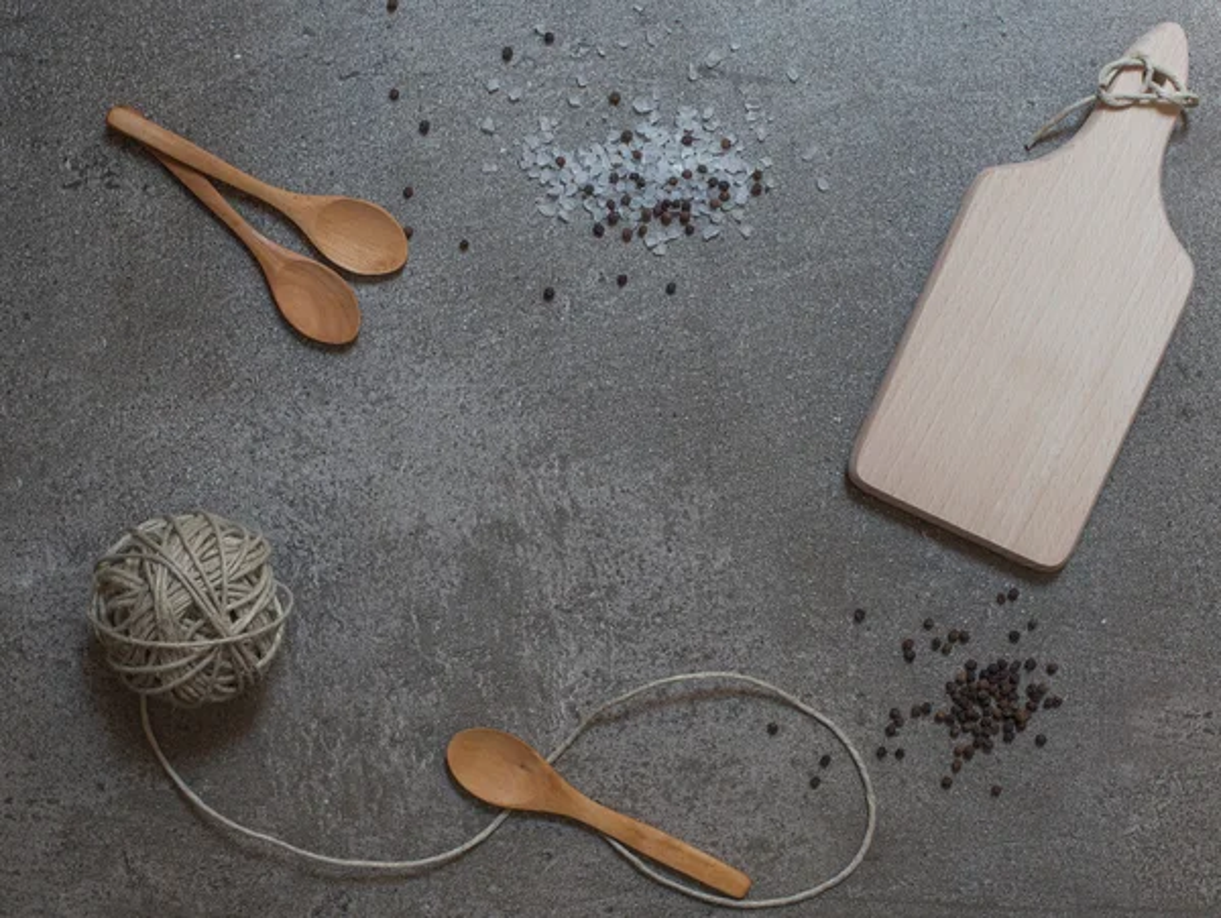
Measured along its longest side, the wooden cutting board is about 22.0 centimetres.
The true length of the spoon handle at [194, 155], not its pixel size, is 8.0 centimetres.
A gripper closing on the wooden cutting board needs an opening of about 9.8 centimetres.
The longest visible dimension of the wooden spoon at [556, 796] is 13.1 centimetres.
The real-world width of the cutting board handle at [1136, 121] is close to 2.9 centimetres.
